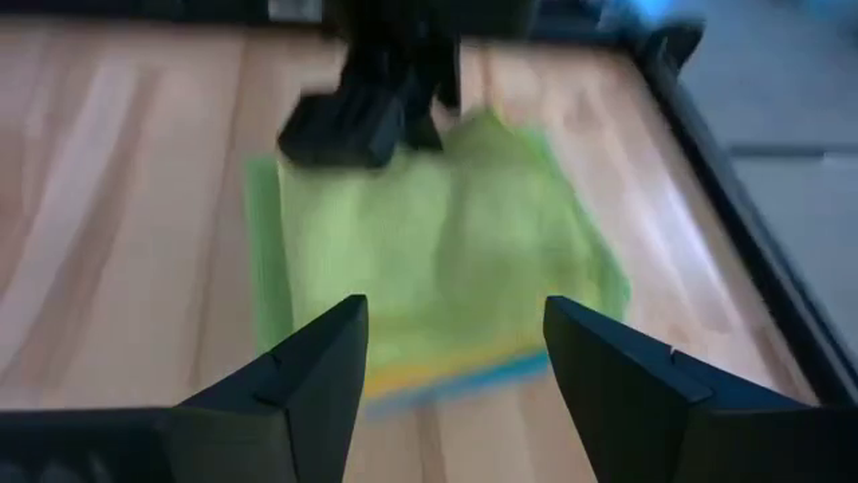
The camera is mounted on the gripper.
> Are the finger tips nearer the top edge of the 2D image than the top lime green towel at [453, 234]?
no
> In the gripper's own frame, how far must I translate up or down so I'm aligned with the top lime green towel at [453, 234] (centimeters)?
down 2 cm
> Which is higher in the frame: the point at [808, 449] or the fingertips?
the fingertips
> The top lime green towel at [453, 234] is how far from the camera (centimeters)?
about 23 cm
